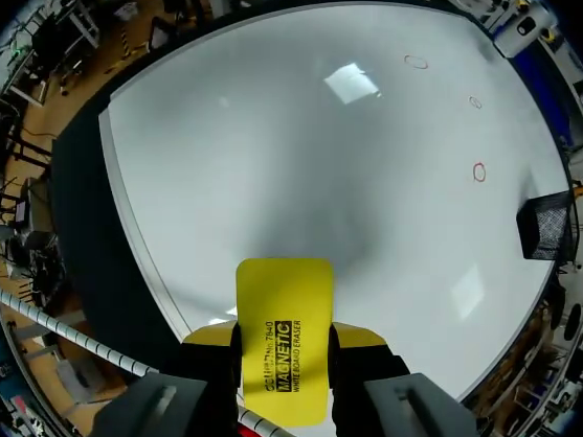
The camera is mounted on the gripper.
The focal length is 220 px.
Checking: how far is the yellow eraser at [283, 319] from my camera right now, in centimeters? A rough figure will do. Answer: The distance between the lens and the yellow eraser at [283, 319] is 9 centimeters.
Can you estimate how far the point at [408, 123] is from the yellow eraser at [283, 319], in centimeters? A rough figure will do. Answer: The 3D distance between the yellow eraser at [283, 319] and the point at [408, 123] comes to 21 centimeters.
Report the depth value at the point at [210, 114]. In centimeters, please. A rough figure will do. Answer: The depth of the point at [210, 114] is 18 centimeters.
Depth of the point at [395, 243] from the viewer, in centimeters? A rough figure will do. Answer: The distance between the lens and the point at [395, 243] is 17 centimeters.
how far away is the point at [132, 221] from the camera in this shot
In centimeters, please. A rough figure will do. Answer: In this image, the depth of the point at [132, 221] is roughly 16 centimeters.
